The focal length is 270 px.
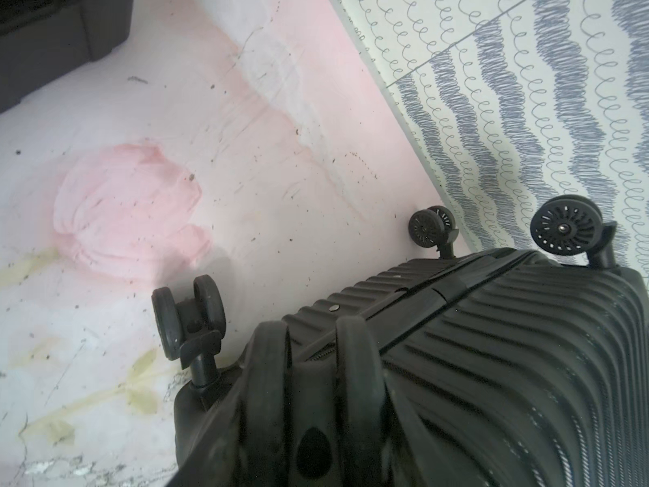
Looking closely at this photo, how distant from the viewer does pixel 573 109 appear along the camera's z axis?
318 millimetres

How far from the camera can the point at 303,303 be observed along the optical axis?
30.3 cm

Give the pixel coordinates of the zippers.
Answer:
(319, 354)

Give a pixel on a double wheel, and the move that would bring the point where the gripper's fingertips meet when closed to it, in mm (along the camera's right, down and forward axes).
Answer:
[354,379], offset (11, -16, -24)

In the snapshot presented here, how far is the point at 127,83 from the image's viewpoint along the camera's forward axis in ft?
0.707

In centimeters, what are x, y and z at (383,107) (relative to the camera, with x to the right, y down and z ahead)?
(8.5, -18.4, 39.3)

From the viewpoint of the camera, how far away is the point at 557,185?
0.387 m

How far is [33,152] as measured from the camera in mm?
183

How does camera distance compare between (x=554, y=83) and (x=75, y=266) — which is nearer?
(x=75, y=266)

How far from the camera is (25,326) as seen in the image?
179 millimetres

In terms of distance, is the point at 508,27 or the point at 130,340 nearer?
the point at 130,340

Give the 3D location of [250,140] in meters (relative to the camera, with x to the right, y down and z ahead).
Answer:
(-0.075, -0.099, 0.274)

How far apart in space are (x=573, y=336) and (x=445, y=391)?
9.1 centimetres

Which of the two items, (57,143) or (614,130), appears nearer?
(57,143)

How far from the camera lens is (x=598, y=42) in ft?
0.885

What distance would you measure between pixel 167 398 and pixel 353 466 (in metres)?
0.226

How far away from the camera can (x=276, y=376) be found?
0.070m

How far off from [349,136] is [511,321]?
0.861 ft

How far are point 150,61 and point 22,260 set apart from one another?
173 mm
